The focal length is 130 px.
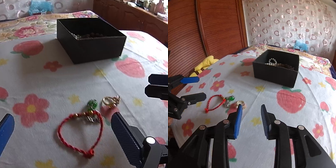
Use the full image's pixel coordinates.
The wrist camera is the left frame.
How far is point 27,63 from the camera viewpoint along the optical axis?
0.243 meters

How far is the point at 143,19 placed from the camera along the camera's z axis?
51.25 inches

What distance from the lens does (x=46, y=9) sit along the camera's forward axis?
167.1 centimetres

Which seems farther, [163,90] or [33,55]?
[33,55]

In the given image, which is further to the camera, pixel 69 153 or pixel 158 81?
pixel 158 81

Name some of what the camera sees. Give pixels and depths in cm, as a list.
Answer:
- white strawberry-and-flower printed bedsheet (29, 81): 21.1 cm

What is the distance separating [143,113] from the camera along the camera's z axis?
19.8 centimetres

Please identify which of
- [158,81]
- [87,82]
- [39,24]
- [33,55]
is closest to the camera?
[158,81]

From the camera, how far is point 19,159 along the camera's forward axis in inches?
4.75

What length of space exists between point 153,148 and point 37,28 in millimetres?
1175

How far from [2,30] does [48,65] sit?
1.089 m

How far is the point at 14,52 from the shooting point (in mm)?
266

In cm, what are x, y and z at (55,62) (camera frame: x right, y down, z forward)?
(-5.8, -4.4, 25.6)

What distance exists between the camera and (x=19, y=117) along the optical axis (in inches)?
6.31

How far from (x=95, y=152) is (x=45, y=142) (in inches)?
2.56

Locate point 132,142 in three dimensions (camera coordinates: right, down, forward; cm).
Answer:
(3.4, 4.0, 7.7)

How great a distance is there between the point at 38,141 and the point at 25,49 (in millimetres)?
223

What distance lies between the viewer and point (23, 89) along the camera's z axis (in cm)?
19.5
